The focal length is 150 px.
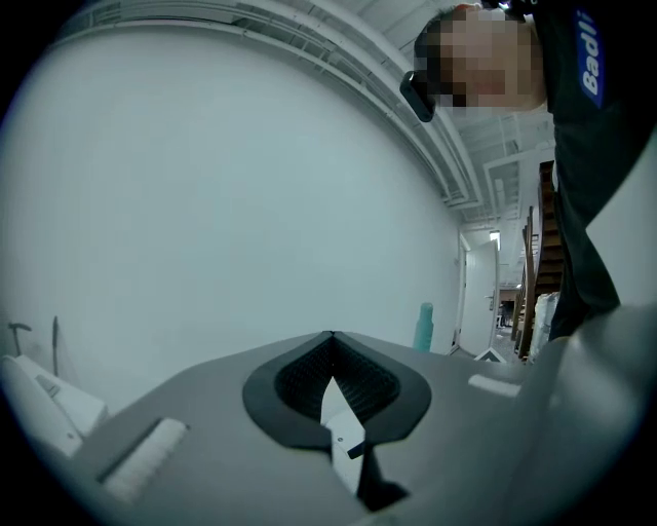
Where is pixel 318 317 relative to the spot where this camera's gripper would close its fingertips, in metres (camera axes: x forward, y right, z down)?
(0.529, -0.057, 0.207)

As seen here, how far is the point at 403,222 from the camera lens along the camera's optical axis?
1.09 metres

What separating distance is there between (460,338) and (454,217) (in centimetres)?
232.6

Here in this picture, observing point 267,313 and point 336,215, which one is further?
point 336,215

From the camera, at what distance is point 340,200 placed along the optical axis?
74.9 cm

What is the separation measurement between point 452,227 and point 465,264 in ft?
4.53

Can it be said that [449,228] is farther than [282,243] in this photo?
Yes

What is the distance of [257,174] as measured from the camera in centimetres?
52.6

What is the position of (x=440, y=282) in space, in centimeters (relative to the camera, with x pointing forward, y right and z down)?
(151.5, 124.4, 27.6)

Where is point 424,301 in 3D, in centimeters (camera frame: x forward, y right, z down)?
(124.0, 84.7, 39.6)

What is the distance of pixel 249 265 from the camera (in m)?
0.50

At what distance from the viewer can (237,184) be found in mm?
484

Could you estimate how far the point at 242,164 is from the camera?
49.4 centimetres

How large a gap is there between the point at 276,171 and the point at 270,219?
0.21 meters

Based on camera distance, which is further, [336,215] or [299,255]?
[336,215]

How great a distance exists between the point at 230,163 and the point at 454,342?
400.5 centimetres

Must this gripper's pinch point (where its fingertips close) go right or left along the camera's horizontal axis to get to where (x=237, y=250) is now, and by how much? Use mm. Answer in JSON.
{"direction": "left", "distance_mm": 323}

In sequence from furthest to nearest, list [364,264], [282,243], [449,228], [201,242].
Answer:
1. [449,228]
2. [364,264]
3. [282,243]
4. [201,242]

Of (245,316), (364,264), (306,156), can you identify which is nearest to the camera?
(245,316)

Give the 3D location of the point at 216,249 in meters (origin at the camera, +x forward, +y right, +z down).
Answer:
(0.441, -0.374, -0.028)

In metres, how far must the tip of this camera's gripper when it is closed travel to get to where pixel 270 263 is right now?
0.49

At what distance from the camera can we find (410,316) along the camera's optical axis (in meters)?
1.08

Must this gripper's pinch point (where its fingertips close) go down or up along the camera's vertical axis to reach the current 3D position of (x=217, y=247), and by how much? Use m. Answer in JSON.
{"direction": "up", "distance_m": 0.088}

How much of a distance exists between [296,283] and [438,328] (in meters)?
1.80

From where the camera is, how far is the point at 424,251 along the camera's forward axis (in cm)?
128.3

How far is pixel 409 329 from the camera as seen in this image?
107.3cm

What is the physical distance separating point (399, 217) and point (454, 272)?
1618 mm
